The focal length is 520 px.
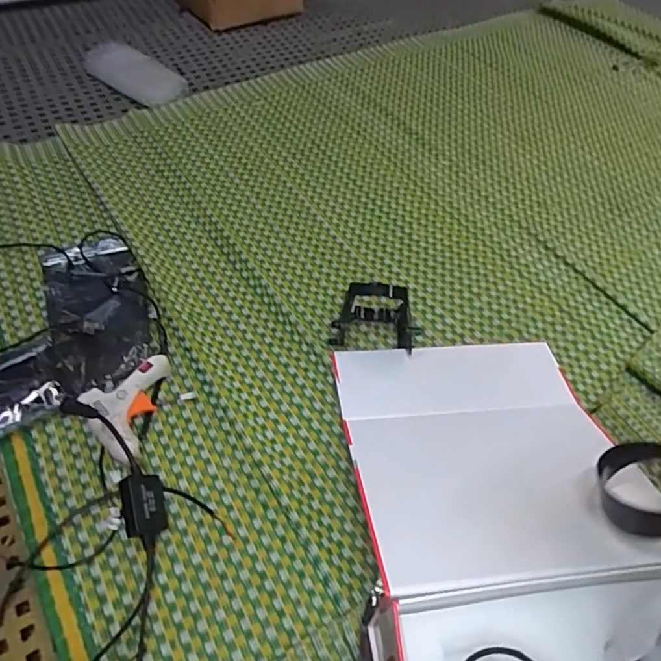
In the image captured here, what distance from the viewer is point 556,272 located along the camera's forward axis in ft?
2.54

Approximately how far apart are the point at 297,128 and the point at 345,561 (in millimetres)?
741

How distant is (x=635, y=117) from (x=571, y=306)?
0.57 metres

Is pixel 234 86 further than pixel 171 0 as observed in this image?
No

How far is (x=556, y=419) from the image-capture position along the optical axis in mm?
577

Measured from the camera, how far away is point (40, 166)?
83.7 cm

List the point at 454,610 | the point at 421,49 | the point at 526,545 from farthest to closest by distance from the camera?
the point at 421,49 > the point at 526,545 > the point at 454,610

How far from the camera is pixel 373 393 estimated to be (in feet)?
2.00

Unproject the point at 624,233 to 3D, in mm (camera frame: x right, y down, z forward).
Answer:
(476, -157, 838)

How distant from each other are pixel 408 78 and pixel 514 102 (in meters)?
0.22

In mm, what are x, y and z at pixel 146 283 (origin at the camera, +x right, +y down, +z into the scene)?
(-248, -63, 698)

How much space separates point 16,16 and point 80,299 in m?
0.87

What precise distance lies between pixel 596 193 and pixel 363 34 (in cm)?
62.2

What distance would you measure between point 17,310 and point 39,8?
2.875ft

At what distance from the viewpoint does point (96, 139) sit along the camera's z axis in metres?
0.89

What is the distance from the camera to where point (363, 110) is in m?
0.99

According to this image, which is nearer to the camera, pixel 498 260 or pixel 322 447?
pixel 322 447

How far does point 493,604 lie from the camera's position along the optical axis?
421 mm

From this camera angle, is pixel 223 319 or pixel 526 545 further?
pixel 223 319

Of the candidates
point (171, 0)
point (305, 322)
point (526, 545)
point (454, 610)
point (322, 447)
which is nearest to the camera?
point (454, 610)

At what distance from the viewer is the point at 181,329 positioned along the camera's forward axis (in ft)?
2.12

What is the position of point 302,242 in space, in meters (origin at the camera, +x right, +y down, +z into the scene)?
(-0.043, -0.133, 0.781)

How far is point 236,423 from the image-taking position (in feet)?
1.90
